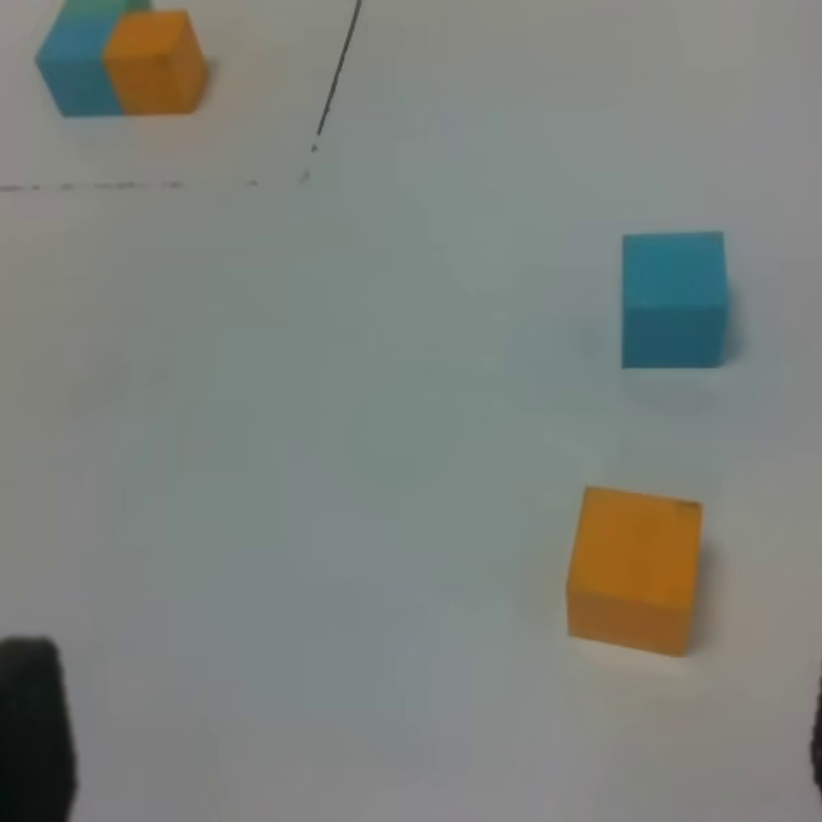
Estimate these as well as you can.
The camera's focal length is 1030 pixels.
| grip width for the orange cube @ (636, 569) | 4 centimetres |
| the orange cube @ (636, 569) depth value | 35 centimetres |
